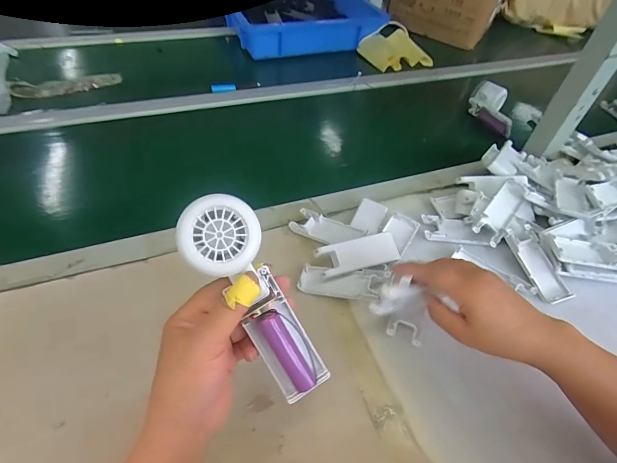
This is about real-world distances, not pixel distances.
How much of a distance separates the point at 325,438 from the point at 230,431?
89 millimetres

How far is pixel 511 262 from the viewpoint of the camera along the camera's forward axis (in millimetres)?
474

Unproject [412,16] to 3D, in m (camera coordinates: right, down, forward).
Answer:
(0.292, -0.603, 1.004)

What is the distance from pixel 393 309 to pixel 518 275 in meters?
0.210

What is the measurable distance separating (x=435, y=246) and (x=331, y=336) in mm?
199

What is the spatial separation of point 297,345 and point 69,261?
327mm

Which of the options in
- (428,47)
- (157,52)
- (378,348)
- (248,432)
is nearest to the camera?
(248,432)

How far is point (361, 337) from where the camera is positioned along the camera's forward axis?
0.401 meters

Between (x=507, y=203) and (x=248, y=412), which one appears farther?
(x=507, y=203)

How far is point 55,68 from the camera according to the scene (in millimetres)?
794

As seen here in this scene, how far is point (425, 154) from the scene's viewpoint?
4.111ft

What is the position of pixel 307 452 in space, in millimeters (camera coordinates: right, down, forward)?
(-1, 202, 327)

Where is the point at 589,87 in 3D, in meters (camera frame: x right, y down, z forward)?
(0.421, -0.215, 0.535)

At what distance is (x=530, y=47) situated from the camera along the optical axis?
1179 mm

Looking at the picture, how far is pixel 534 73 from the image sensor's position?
1.075m

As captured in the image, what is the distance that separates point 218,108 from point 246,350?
0.600 metres

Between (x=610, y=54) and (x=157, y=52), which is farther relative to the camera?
(x=157, y=52)

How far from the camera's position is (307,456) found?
324 mm

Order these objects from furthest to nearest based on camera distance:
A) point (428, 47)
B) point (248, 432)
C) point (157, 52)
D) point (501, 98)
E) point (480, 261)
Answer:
point (428, 47)
point (157, 52)
point (501, 98)
point (480, 261)
point (248, 432)

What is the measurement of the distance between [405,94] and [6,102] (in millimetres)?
1069

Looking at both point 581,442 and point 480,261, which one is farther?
point 480,261

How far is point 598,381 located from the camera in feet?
0.950

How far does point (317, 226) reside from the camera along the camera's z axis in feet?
1.595
